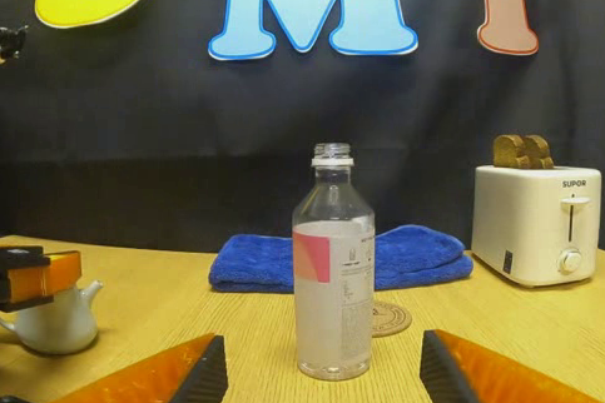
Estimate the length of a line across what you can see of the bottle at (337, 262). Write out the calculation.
Actual span ≈ 5.4 cm
Edges: (292, 262), (373, 262)
Span in pixels = 373 − 292 = 81 px
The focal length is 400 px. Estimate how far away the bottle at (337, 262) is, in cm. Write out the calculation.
Distance from the camera = focal length × actual span ÷ span in pixels = 400 × 5.4 ÷ 81 = 26.7 cm
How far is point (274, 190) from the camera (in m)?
0.651
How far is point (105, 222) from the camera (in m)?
0.646
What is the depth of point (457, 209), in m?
0.670
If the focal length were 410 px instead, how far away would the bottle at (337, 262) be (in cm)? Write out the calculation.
Distance from the camera = focal length × actual span ÷ span in pixels = 410 × 5.4 ÷ 81 = 27.3 cm
